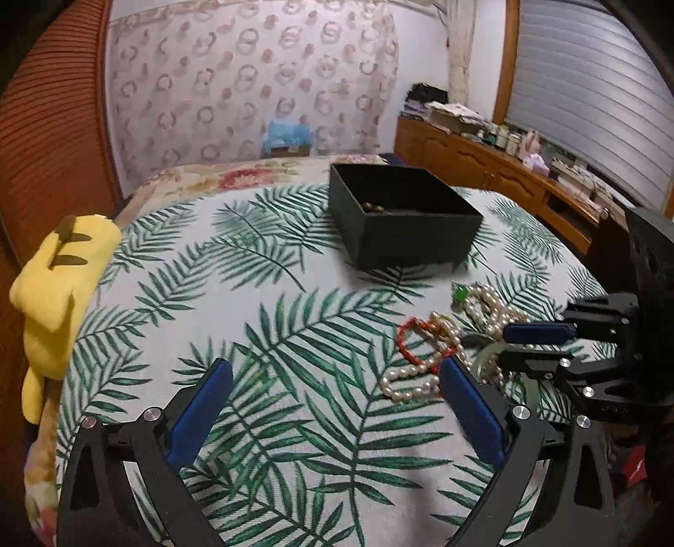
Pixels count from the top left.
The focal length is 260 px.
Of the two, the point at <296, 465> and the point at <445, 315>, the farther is the point at <445, 315>.
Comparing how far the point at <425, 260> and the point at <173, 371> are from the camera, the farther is the point at <425, 260>.
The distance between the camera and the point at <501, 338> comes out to 17.3 cm.
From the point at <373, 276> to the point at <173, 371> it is 17.8 cm.
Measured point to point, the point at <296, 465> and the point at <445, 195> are 29.2 cm apart.
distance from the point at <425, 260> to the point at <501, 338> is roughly 10.4 cm
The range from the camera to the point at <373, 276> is 22.6 cm.
